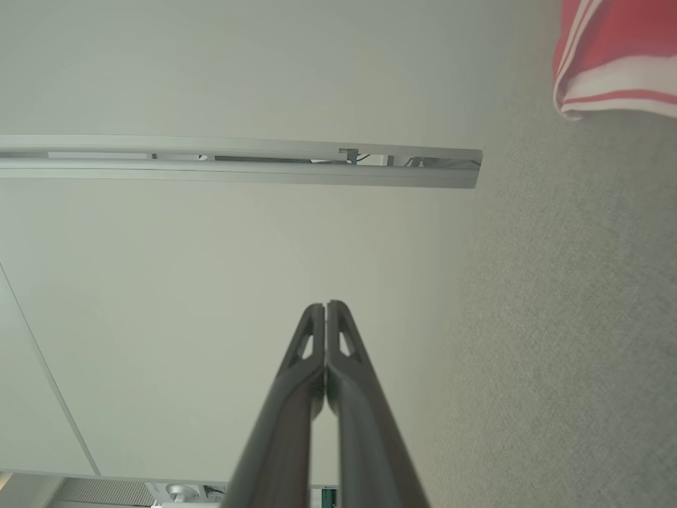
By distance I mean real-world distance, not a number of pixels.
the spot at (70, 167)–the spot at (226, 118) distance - 312 millimetres
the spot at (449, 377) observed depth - 392 millimetres
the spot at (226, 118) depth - 621 millimetres
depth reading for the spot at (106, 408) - 915 millimetres
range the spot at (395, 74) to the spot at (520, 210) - 417 millimetres
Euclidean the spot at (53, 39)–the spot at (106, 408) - 892 millimetres
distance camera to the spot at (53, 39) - 555 millimetres
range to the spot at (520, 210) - 272 millimetres
